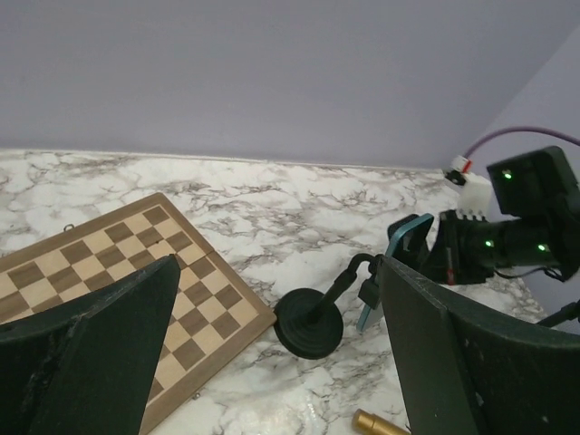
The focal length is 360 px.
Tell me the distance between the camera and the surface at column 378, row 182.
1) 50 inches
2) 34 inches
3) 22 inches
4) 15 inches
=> 2
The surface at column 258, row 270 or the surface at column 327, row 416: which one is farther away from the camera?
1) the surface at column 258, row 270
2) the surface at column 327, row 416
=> 1
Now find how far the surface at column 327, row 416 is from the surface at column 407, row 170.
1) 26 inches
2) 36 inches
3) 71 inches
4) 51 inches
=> 1
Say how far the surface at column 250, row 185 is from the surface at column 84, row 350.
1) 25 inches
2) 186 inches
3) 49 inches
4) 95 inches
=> 1
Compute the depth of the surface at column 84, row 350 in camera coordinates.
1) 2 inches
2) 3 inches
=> 2
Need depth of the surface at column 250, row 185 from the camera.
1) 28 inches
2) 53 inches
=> 1
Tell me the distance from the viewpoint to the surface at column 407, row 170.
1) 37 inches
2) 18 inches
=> 1
